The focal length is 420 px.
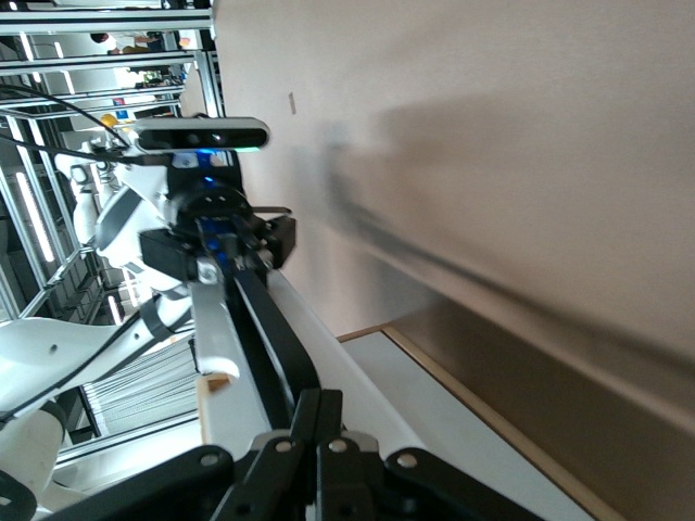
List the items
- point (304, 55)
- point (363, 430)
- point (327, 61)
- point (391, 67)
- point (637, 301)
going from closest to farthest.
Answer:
point (363, 430)
point (637, 301)
point (391, 67)
point (327, 61)
point (304, 55)

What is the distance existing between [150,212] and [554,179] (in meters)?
0.313

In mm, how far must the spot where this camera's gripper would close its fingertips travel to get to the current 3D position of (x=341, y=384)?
24

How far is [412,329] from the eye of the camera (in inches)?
16.24

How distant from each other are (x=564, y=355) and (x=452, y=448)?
0.097 meters

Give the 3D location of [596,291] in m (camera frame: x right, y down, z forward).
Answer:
(0.123, 0.015, 0.208)

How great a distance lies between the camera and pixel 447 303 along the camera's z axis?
0.339m

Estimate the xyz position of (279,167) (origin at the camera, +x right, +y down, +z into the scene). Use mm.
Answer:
(-127, -170, 755)

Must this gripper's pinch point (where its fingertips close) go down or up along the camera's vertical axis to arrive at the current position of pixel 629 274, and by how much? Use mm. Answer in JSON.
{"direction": "up", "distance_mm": 54}

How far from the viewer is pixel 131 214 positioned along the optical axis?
1.210ft

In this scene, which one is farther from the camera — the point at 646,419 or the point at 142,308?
the point at 142,308

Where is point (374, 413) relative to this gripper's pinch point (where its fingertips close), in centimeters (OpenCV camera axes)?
(2.0, 0.1, 0.6)

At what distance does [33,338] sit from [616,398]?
588 millimetres

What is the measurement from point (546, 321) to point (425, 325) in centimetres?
14.9

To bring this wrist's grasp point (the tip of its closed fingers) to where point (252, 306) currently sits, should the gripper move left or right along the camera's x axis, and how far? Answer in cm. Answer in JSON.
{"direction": "left", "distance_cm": 3.8}

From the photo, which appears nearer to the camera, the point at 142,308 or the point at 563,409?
the point at 563,409

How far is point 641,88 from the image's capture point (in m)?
0.167

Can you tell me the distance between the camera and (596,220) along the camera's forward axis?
199 mm

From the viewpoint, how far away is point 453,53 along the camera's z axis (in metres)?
0.264

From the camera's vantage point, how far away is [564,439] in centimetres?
25.1

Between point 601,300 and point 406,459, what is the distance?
14.9cm

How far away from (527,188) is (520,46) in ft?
0.242

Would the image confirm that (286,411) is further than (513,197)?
No

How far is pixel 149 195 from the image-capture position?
31.3cm

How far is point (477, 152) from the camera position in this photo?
10.47 inches

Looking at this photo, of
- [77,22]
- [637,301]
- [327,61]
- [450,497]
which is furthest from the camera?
[77,22]

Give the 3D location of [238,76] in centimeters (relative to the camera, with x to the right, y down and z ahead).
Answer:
(-24.8, -41.2, 92.5)
